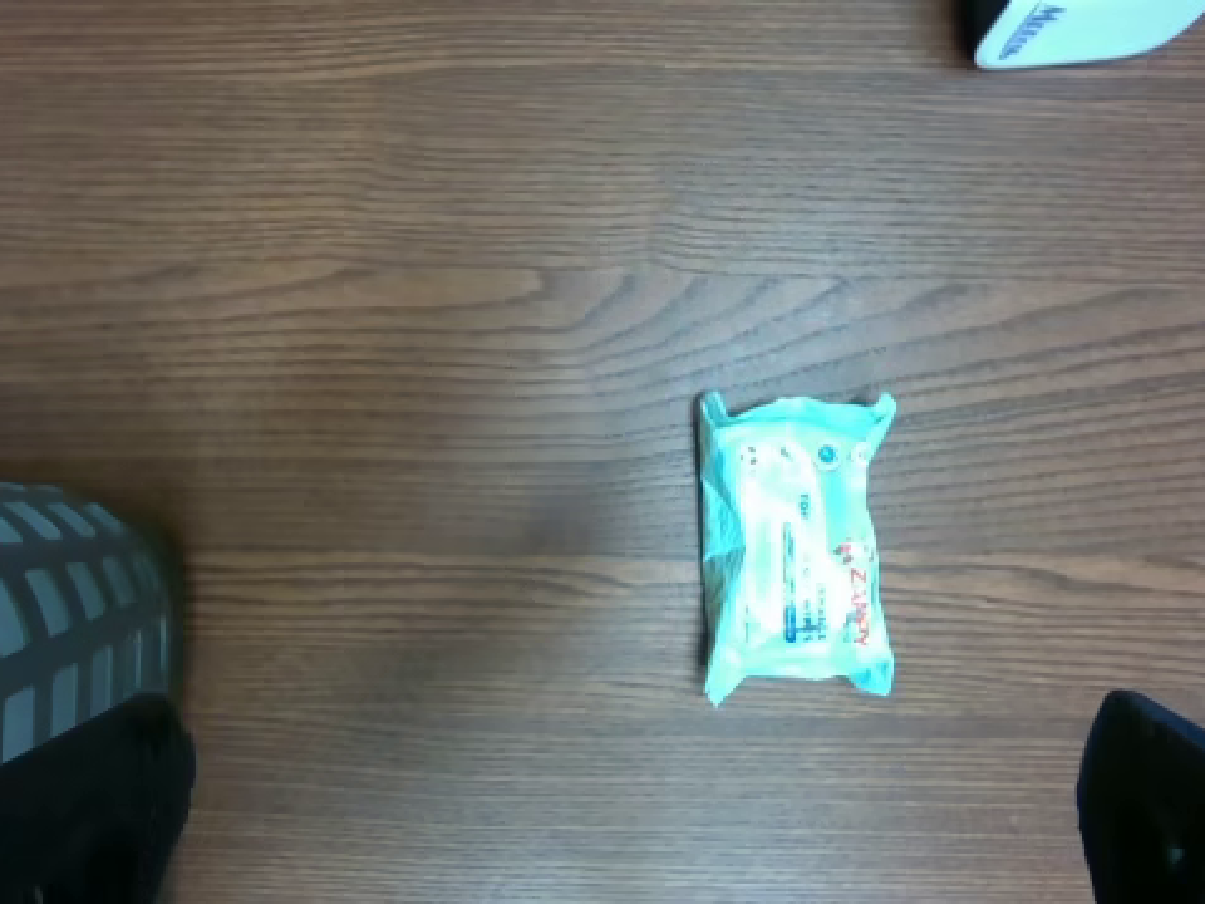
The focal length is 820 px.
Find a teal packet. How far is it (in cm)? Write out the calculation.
Position in the image: (789, 531)
Endpoints: (794, 677), (797, 401)
Apparent size = sqrt((797 - 794)^2 + (677 - 401)^2) = 276 px
Physical size ≈ 11.4 cm
Distance = focal length * physical size / apparent size = 820 * 11.4 / 276 = 33.9 cm
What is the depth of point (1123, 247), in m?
0.357
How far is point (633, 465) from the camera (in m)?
0.354
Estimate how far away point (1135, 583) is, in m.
0.360
